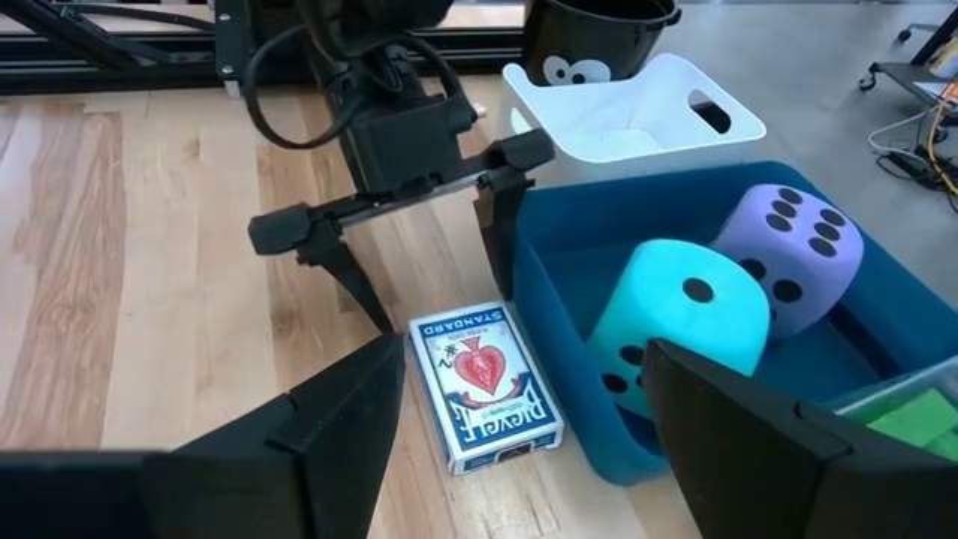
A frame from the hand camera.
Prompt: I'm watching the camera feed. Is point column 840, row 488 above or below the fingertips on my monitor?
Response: below

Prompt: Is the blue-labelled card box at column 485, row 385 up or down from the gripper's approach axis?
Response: down

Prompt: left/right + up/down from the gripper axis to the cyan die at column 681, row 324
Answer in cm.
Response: right: 9.2 cm, down: 5.7 cm

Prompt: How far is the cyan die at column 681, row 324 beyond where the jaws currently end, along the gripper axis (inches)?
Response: about 5.0 in

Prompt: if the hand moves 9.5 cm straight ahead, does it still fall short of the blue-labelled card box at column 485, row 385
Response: yes

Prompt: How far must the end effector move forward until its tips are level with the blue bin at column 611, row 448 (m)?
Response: about 0.103 m

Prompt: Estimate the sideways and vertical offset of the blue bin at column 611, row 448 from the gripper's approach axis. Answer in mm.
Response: right: 56 mm, down: 114 mm

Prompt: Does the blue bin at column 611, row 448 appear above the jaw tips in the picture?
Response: no

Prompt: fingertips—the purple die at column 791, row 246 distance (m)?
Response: about 0.266 m

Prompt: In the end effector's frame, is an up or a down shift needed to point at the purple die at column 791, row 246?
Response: down

